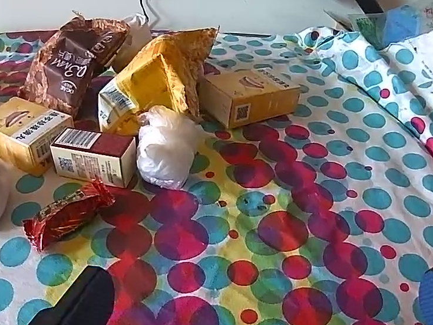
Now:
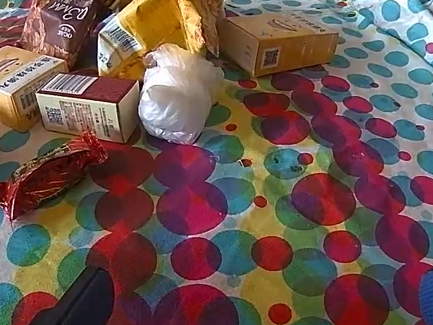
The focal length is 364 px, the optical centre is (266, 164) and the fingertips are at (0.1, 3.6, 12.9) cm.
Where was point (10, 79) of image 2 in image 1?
[25, 131]
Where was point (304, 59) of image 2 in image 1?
[271, 111]
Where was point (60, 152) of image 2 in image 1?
[76, 197]
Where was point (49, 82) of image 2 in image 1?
[60, 136]
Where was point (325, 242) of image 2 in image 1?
[283, 264]
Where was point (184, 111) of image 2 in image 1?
[174, 165]
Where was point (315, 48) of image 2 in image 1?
[280, 102]
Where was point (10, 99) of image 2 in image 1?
[27, 149]
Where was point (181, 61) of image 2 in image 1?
[169, 122]
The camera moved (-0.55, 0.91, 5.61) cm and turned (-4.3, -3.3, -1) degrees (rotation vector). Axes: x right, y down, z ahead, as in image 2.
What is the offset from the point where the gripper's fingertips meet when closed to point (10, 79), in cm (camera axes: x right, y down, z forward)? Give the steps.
Match in image 1: (25, 131)
Lens distortion: too large to triangulate
Depth by eye: about 19.4 cm
Right of the camera: about -17.1 cm
Down from the camera: about -5.7 cm
Offset = (right, down, depth) - fingertips = (-17.1, -5.7, 19.4) - (0.1, 3.6, 12.9) = (-17.2, -9.3, 6.5) cm
Would the fingertips close on that exact spot? no
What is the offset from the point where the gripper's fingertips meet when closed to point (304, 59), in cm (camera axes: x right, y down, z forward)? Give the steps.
Match in image 1: (271, 111)
Lens distortion: too large to triangulate
Depth by eye: about 28.7 cm
Right of the camera: about 3.1 cm
Down from the camera: about -8.5 cm
Offset = (right, down, depth) - fingertips = (3.1, -8.5, 28.7) - (0.1, 3.6, 12.9) = (3.0, -12.1, 15.8) cm
Would the fingertips close on that exact spot? no
